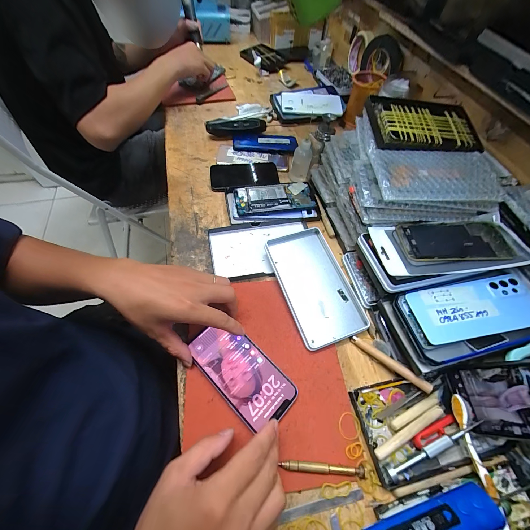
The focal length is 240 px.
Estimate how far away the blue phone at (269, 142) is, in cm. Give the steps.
Edges: (232, 142), (297, 145)
Real size across the line of sight ≈ 15.6 cm
Size in pixels = sqrt((297 - 232)^2 + (145 - 142)^2) = 65 px
Distance from the camera = focal length * real size / size in pixels = 240 * 15.6 / 65 = 57.6 cm
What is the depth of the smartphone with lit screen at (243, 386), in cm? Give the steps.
Edges: (204, 329), (281, 418)
Real size across the line of sight ≈ 15.1 cm
Size in pixels = sqrt((281 - 204)^2 + (418 - 329)^2) = 118 px
Distance from the camera = focal length * real size / size in pixels = 240 * 15.1 / 118 = 30.7 cm
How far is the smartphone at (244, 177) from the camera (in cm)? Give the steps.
Edges: (210, 178), (278, 176)
Real size across the line of sight ≈ 14.6 cm
Size in pixels = sqrt((278 - 210)^2 + (178 - 176)^2) = 68 px
Distance from the camera = focal length * real size / size in pixels = 240 * 14.6 / 68 = 51.5 cm
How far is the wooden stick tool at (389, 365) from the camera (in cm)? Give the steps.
Edges: (351, 338), (432, 391)
Real size across the line of sight ≈ 12.9 cm
Size in pixels = sqrt((432 - 351)^2 + (391 - 338)^2) = 97 px
Distance from the camera = focal length * real size / size in pixels = 240 * 12.9 / 97 = 31.9 cm
